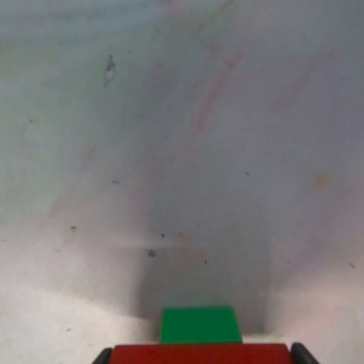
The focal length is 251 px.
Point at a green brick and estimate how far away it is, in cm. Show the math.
Pixel: (200, 325)
Edge pixels: (160, 327), (237, 324)
Size in the image = sqrt((237 - 160)^2 + (327 - 324)^2) = 77 px
Actual size: about 3.2 cm
Depth = focal length * actual size / size in the image = 251 * 3.2 / 77 = 10.4 cm
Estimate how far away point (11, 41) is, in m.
0.077
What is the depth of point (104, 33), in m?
0.078
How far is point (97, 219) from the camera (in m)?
0.096
